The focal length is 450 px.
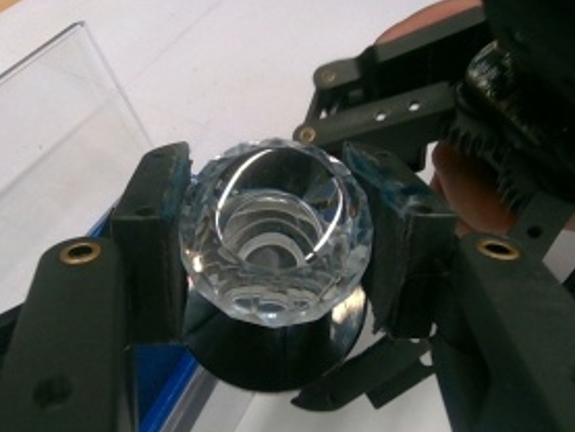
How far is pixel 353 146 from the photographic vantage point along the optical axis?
0.116 m

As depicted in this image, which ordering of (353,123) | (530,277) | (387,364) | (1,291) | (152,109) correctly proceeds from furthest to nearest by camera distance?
(152,109)
(1,291)
(353,123)
(387,364)
(530,277)

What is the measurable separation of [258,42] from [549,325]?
0.340 meters

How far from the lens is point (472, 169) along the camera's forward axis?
0.165 m

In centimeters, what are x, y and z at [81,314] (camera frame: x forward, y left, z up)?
(6.0, 2.8, -1.4)

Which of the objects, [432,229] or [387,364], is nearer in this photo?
[432,229]

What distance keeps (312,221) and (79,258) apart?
4.4cm

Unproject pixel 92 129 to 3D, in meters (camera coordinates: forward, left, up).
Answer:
(0.224, 0.101, 0.045)

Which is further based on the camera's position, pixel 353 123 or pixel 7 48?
pixel 7 48

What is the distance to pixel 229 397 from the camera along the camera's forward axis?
199 mm

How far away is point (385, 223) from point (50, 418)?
0.209 feet

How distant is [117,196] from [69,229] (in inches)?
1.30

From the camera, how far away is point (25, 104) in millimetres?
186

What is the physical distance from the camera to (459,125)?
0.142 meters

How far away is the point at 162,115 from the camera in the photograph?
11.83 inches

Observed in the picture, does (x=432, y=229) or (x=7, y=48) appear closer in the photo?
(x=432, y=229)

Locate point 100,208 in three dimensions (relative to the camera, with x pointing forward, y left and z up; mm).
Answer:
(250, 108, 4)

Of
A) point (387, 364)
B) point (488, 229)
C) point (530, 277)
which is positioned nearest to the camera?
point (530, 277)

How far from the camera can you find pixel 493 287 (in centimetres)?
6.9

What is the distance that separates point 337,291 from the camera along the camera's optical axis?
87 millimetres

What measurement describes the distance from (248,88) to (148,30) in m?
0.109

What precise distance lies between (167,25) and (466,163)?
0.292 meters

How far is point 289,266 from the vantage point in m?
0.087
